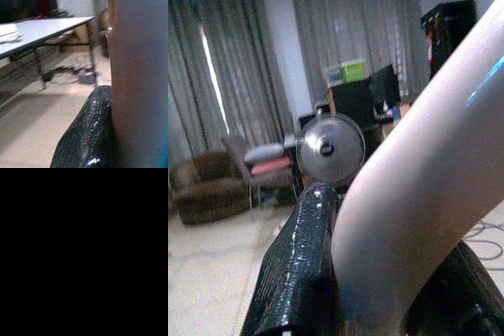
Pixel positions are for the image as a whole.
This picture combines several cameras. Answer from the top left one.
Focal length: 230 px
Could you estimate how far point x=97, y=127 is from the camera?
About 6.5 cm from the camera.
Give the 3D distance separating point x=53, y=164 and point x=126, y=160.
Around 2.0 cm, point to point.
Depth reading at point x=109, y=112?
Maybe 6.8 cm.
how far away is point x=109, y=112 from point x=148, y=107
approx 1.5 cm
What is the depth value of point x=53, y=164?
6.6 cm or so.
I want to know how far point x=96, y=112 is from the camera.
I'd estimate 6.9 cm.
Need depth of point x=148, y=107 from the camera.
The camera is 5.6 cm from point x=148, y=107.
